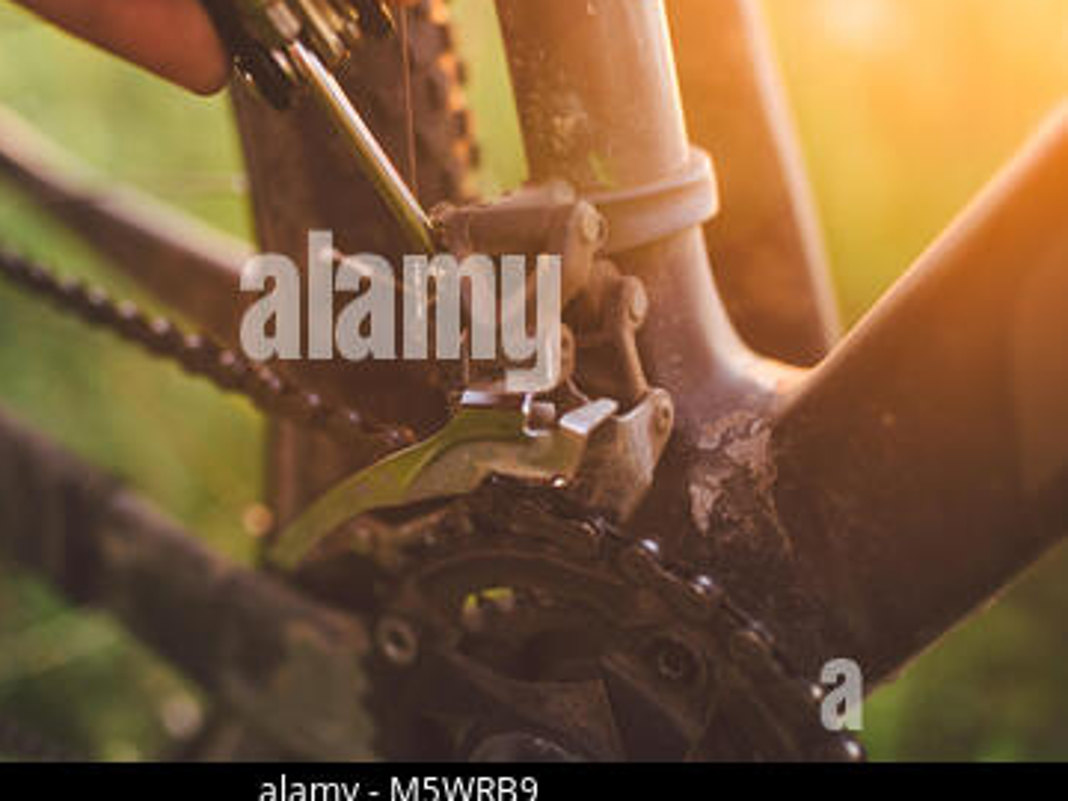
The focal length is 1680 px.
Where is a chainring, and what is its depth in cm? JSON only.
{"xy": [559, 639], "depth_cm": 38.3}
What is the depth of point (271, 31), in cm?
32.7
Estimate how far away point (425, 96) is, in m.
0.409
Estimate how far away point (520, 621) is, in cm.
37.7
